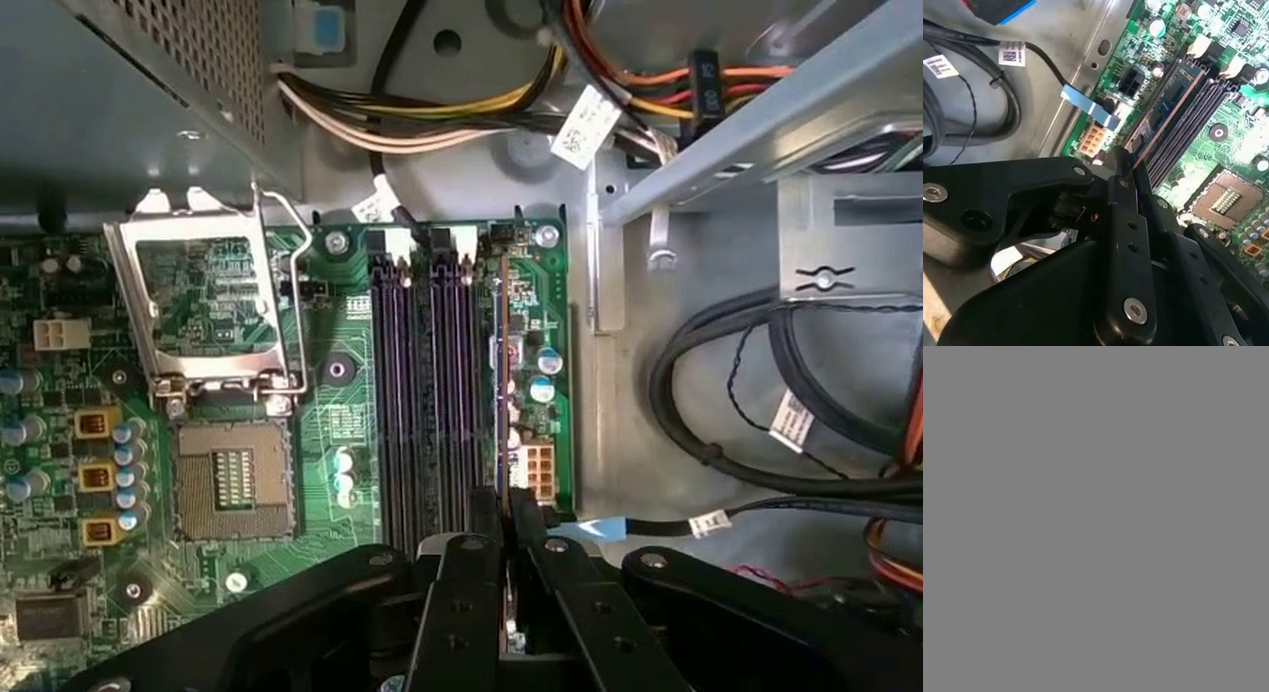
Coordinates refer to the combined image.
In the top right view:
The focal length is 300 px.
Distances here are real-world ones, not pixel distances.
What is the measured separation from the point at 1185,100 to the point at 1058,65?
3.10 inches

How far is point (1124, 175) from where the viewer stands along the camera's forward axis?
0.130 metres

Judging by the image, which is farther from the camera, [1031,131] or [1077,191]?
[1031,131]

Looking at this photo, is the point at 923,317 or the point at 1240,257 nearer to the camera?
the point at 923,317

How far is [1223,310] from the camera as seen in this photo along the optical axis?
71 millimetres

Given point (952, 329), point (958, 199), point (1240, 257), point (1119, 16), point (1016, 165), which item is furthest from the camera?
point (1240, 257)

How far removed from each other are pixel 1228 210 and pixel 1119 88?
118mm

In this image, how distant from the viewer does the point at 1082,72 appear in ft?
0.593

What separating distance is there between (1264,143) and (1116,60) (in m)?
0.105

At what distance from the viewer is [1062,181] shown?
0.331 ft

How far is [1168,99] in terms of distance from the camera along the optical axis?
15.1 centimetres

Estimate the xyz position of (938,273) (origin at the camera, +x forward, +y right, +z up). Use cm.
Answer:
(6.6, -3.4, -2.2)

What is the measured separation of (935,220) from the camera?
0.065m

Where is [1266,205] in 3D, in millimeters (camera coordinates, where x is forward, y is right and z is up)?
(204, 121, -23)

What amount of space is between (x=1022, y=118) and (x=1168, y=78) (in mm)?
98

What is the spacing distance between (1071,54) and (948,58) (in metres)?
0.071

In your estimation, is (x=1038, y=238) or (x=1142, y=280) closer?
(x=1142, y=280)

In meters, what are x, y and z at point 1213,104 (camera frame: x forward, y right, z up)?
(0.166, 0.067, 0.039)

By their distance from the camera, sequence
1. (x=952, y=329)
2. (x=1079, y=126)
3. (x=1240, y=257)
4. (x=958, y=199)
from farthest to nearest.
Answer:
(x=1240, y=257)
(x=1079, y=126)
(x=958, y=199)
(x=952, y=329)

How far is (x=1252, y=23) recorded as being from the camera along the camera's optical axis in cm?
14.9

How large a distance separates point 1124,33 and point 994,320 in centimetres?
14.8

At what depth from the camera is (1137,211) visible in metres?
0.117

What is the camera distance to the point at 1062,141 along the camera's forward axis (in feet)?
0.658
